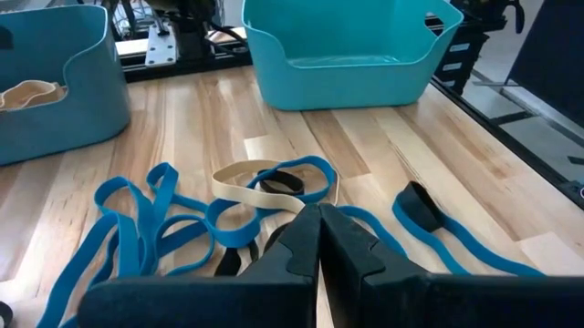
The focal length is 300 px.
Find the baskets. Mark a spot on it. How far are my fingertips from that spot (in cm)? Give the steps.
Where the fingertips would meet: at (321, 218), depth: about 11.0 cm
Baskets: at (351, 55), depth: about 53.1 cm
Forward = object depth - fingertip depth = 53.1 - 11.0 = 42.1 cm
Right of the fingertips: about 9.4 cm
Down from the fingertips: about -22.0 cm
Straight-line distance = sqrt(forward^2 + right^2 + down^2) = sqrt(42.1^2 + 9.4^2 + (-22.0)^2) = 48.4 cm
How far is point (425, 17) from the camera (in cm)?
44.1
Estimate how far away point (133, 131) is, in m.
0.400
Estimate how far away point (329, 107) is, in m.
0.421
